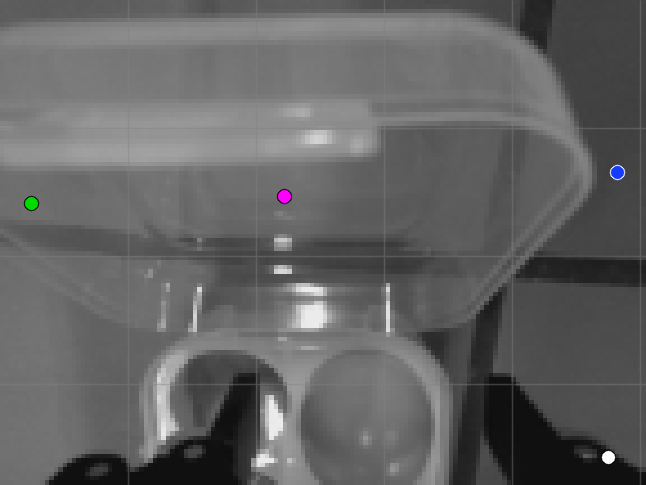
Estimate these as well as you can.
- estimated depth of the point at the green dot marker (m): 0.176
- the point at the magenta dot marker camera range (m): 0.172
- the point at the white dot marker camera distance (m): 0.098
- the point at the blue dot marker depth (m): 0.169
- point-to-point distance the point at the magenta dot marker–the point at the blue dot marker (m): 0.121
